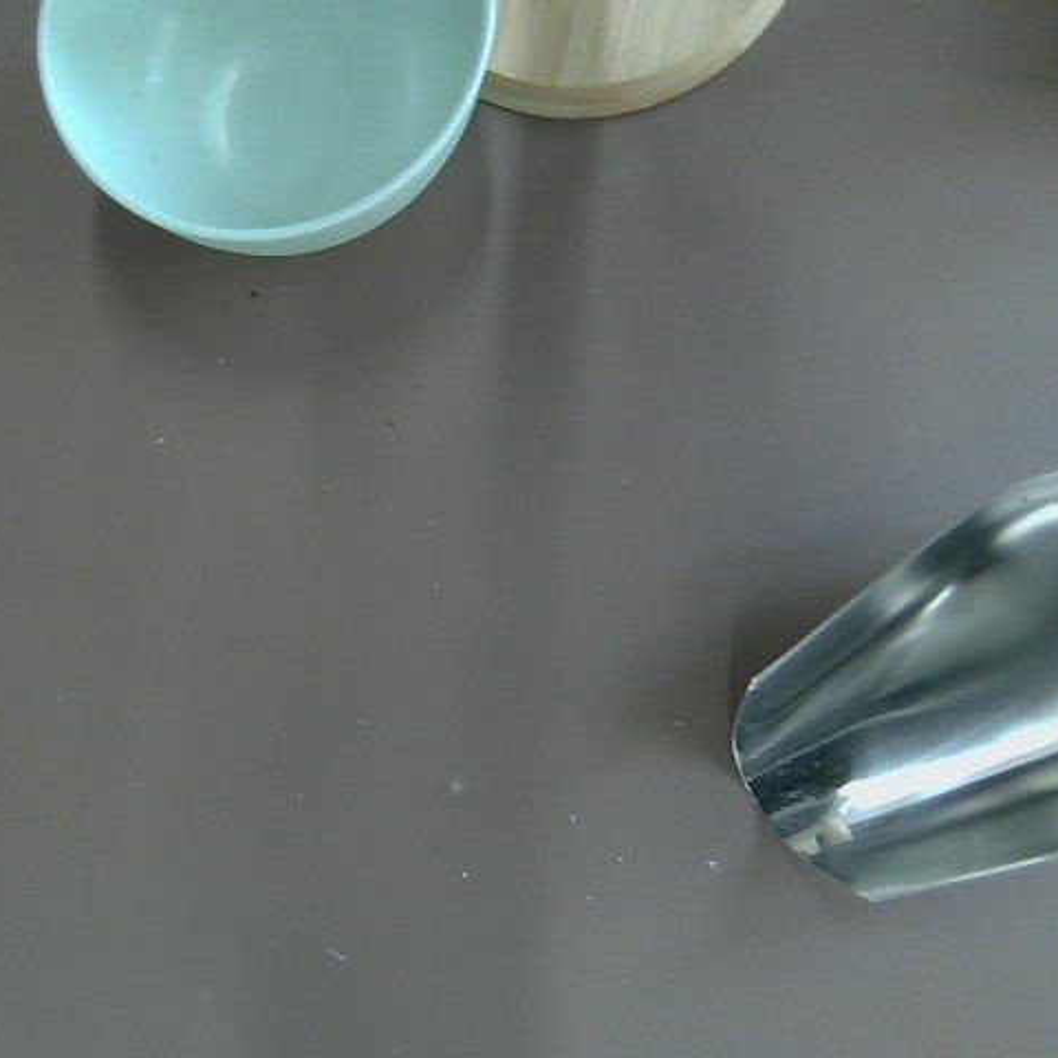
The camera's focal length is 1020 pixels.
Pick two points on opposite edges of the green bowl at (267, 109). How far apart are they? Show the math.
Real size ~ 12.1 cm
Edges: (58, 127), (466, 127)
Apparent size = 466 - 58 = 408 px
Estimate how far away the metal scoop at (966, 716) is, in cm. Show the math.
Real size ~ 9.8 cm
Edges: (925, 548), (1004, 871)
Apparent size = sqrt((1004 - 925)**2 + (871 - 548)**2) = 333 px
Depth = focal length * real size / apparent size = 1020 * 9.8 / 333 = 30.0 cm
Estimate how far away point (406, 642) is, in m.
0.33
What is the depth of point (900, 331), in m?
0.33
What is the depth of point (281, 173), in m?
0.35
